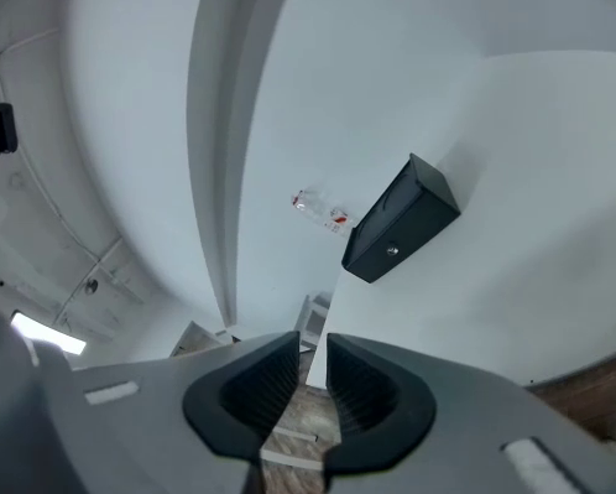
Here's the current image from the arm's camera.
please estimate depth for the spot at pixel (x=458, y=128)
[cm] 29.8 centimeters
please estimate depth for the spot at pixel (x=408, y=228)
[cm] 26.7 centimeters
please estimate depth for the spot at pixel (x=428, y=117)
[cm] 40.1 centimeters
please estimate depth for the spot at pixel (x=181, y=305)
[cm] 303.4 centimeters
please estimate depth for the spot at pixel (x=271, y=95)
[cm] 49.9 centimeters
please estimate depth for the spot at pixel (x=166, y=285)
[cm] 247.6 centimeters
